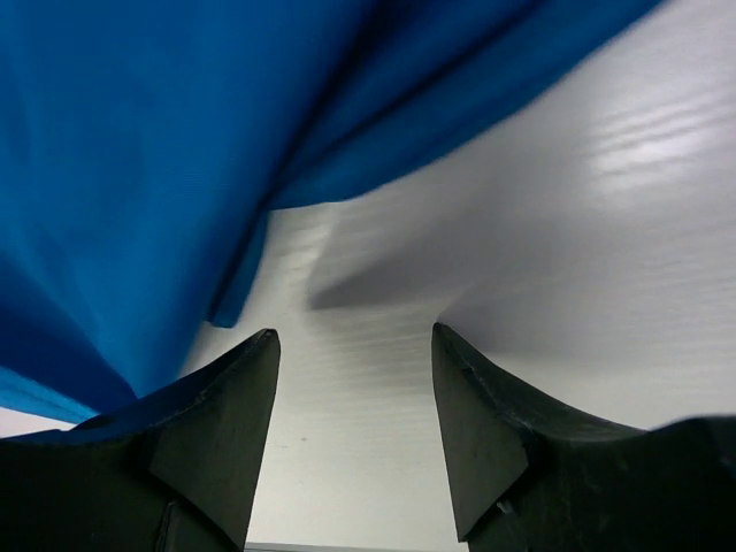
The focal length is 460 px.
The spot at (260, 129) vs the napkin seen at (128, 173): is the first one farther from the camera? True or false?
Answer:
False
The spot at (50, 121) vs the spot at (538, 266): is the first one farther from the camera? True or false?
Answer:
True
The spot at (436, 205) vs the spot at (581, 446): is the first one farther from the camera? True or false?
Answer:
True
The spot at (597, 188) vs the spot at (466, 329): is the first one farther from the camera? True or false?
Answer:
False
